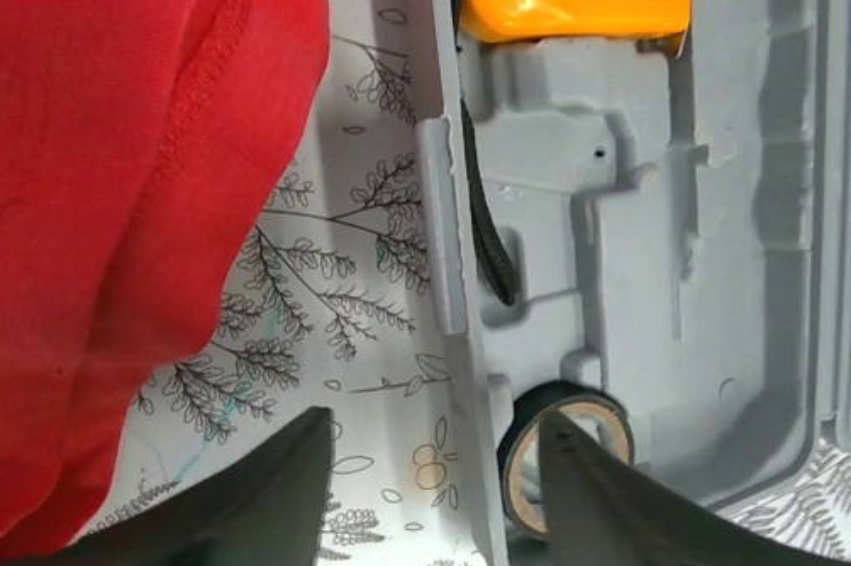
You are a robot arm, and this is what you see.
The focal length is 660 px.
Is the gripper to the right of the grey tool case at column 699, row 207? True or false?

false

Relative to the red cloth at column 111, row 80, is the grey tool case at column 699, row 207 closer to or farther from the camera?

farther

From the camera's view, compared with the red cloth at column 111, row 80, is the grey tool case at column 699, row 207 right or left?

right

